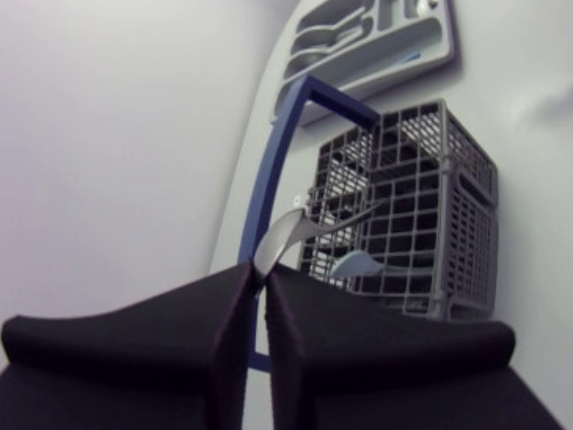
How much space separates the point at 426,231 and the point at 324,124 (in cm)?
39.7

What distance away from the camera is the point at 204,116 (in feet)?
2.647

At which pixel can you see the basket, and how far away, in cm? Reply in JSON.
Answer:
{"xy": [416, 218], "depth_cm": 23.6}

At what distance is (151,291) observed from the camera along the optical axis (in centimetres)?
67.3

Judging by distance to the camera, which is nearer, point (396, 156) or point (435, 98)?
point (396, 156)

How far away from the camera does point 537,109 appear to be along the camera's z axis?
28.3 centimetres

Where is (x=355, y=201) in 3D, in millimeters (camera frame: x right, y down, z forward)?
(58, -11, 294)

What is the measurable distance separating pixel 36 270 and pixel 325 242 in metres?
0.545

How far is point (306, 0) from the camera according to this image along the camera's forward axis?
2.790 ft

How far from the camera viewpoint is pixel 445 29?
37.5cm

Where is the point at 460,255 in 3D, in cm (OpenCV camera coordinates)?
(12.5, 3.1, 23.4)

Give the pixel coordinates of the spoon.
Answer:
[281,239]

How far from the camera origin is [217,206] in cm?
79.4

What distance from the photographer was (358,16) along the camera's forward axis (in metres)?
0.571

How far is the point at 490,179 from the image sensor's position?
0.295 m

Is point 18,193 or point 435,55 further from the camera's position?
point 18,193

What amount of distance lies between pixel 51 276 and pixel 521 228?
0.710m

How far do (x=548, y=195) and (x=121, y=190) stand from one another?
0.697 metres

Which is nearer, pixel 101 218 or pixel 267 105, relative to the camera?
pixel 101 218
